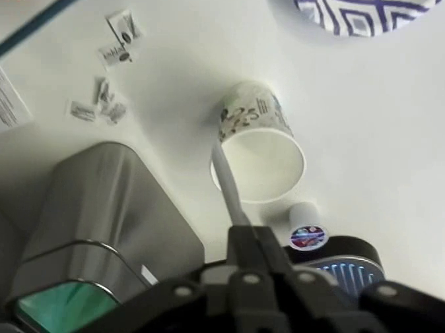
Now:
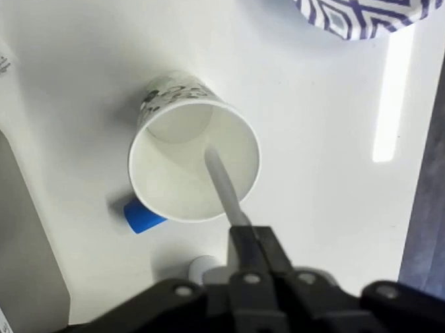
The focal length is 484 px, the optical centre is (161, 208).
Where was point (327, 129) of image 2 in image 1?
[381, 94]
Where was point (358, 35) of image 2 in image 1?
[381, 30]
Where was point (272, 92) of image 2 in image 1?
[324, 78]
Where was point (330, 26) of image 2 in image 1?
[353, 31]
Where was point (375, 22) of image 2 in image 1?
[394, 16]
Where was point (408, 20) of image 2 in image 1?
[424, 8]
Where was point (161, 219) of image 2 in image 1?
hidden
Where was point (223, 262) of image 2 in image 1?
[317, 206]
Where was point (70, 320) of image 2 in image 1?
[209, 261]
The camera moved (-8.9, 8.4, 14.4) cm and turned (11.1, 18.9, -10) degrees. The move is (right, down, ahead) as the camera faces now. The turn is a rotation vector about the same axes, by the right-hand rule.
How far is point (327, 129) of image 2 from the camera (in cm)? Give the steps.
In image 1: (381, 94)
Lens distortion: small
Without the rotation = (381, 94) rotated by (-11.1, -18.9, 10) degrees = (213, 218)
Disparity in x = 213 − 327 = -114 px
Pixels from centre = 213 − 161 = 52 px
Depth = (focal length × move right − pixels from centre × move ahead) ÷ disparity = (484 × (-8.9) − 52 × 14.4) ÷ (-114) = (-4307.6 − 748.8) ÷ (-114) = -5056.4 ÷ (-114) = 44.4 cm
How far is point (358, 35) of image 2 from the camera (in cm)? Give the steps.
In image 1: (381, 30)
Lens distortion: small
Without the rotation = (381, 30) rotated by (-11.1, -18.9, 10) degrees = (219, 164)
Disparity in x = 219 − 358 = -139 px
Pixels from centre = 219 − 161 = 58 px
Depth = (focal length × move right − pixels from centre × move ahead) ÷ disparity = (484 × (-8.9) − 58 × 14.4) ÷ (-139) = (-4307.6 − 835.2) ÷ (-139) = -5142.8 ÷ (-139) = 37.0 cm
